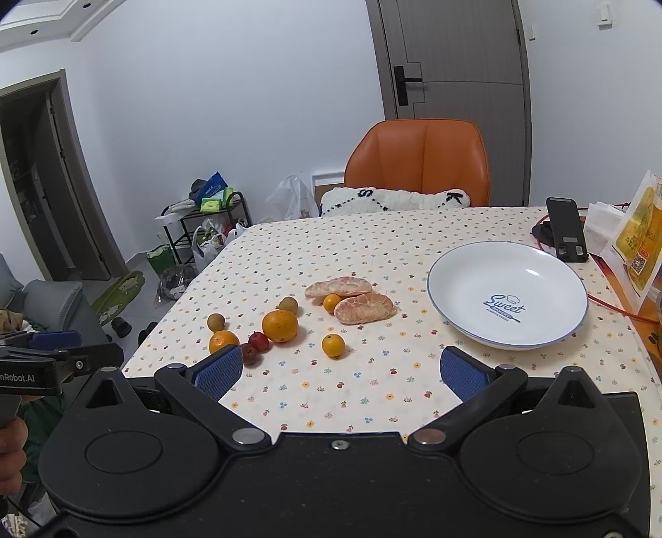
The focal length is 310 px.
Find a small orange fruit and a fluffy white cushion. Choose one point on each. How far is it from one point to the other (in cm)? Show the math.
Small orange fruit: at (279, 325), depth ≈ 35.5 cm
Fluffy white cushion: at (341, 200), depth ≈ 95.2 cm
Difference across the image ≈ 29.9 cm
Depth difference = 95.2 − 35.5 = 59.7 cm
Total distance = √(difference across the image² + depth difference²) = √(29.9² + 59.7²) = 66.8 cm
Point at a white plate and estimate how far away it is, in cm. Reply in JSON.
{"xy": [509, 296], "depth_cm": 36.2}
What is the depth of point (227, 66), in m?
1.53
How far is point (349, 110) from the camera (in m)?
1.62
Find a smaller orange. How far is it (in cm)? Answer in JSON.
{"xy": [332, 299], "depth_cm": 39.9}
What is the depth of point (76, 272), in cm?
250.7
